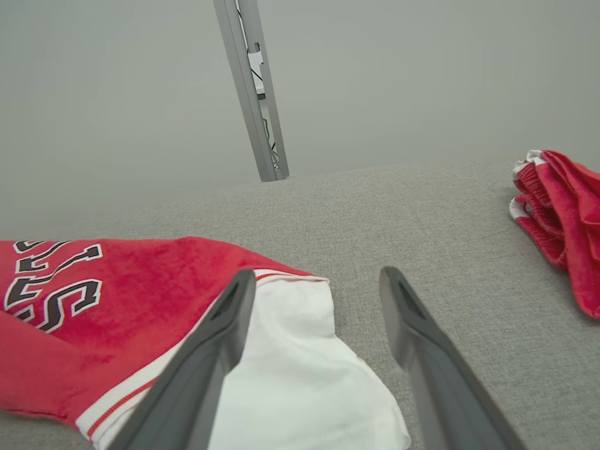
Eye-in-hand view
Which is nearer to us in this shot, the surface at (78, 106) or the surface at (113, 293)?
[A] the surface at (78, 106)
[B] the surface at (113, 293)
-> B
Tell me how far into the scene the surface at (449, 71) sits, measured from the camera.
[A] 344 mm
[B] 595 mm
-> B
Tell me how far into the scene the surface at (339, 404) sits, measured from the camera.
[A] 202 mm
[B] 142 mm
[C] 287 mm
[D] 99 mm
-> B
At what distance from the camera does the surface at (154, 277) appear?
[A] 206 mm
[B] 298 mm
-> A
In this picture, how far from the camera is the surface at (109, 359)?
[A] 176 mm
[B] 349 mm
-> A
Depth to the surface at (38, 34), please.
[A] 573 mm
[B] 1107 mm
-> A
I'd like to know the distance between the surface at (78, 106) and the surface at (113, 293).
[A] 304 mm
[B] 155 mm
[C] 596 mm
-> C
